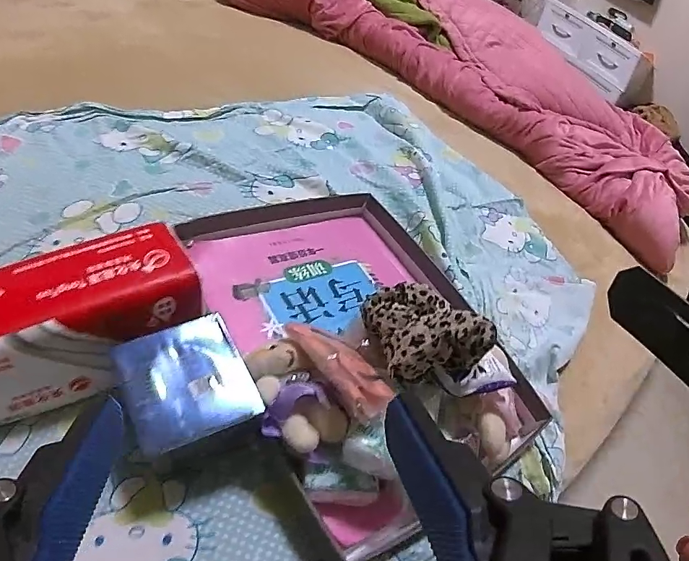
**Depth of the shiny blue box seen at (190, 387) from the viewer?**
From the lens, the shiny blue box seen at (190, 387) is about 23.6 centimetres away.

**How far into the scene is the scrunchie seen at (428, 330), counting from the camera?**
From the viewpoint of this photo, the scrunchie seen at (428, 330) is 27.7 centimetres away.

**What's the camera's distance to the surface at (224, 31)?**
The surface at (224, 31) lies at roughly 84.8 centimetres from the camera.

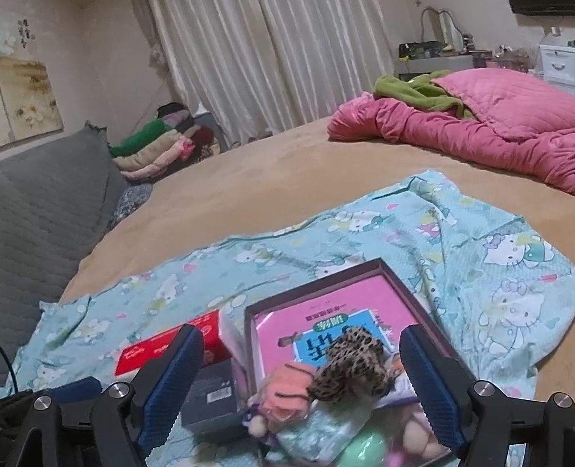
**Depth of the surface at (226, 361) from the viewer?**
From the lens, the surface at (226, 361) is about 31.3 centimetres away.

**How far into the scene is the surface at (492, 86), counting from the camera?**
From the viewpoint of this photo, the surface at (492, 86) is 75.4 centimetres away.

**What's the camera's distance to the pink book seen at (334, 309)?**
The pink book seen at (334, 309) lies at roughly 41.7 centimetres from the camera.

